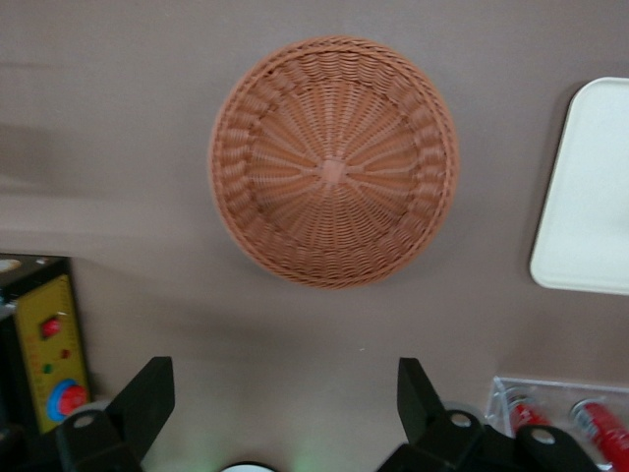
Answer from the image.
(1) Checking: how far is point (98,396) from my camera right now?
1. 251.2 cm 2. 126.9 cm 3. 64.1 cm 4. 497.2 cm
Solution: 3
(2) Give me the depth of point (154,330).
1. 59.5 cm 2. 126.7 cm
Solution: 1
(3) How far does the camera sit from point (17,391)?
1. 196.7 cm 2. 97.7 cm 3. 48.5 cm 4. 396.0 cm
Solution: 3
(4) Guess how far point (473,421) is from the lens.
1. 46.6 cm 2. 10.3 cm 3. 4.8 cm 4. 21.9 cm
Solution: 2
(5) Please tell me the depth of point (254,288) as seen from the camera.
1. 33.4 cm 2. 56.0 cm
Solution: 2
(6) i need the depth for point (602,342)
1. 25.6 cm 2. 54.3 cm
Solution: 2
(7) Would point (92,335) be more than 30 cm from the camera in this shot?
1. Yes 2. No
Solution: 1
(8) Distance between point (17,391) and point (473,421) please
1. 31.5 cm 2. 59.0 cm
Solution: 2
